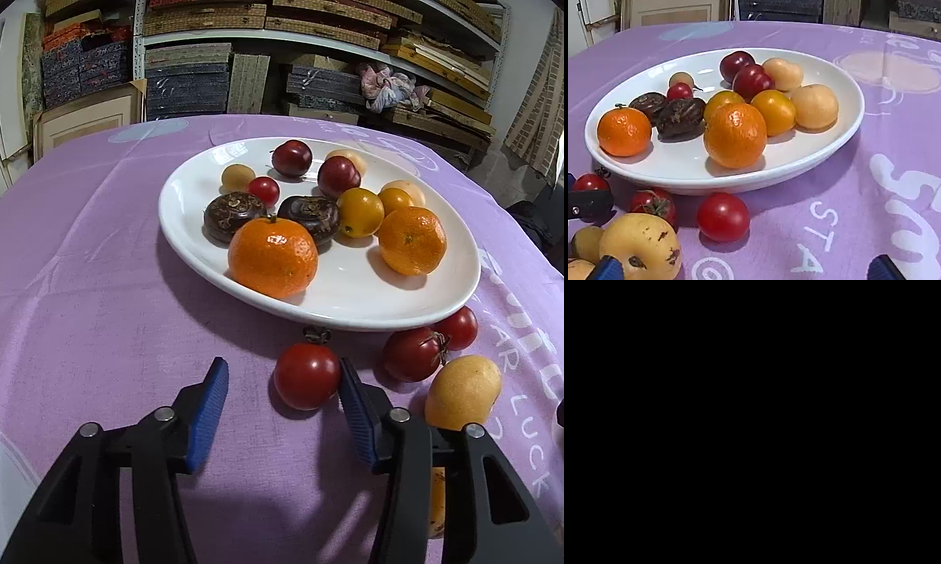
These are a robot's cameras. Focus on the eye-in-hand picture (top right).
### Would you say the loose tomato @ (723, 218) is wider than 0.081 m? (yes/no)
No.

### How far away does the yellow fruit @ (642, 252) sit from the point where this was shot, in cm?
Depth: 15.4 cm.

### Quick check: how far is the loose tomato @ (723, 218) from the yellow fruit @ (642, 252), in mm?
Roughly 53 mm in a straight line.

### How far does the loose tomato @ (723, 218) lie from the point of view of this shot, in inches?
Close to 7.3 in.

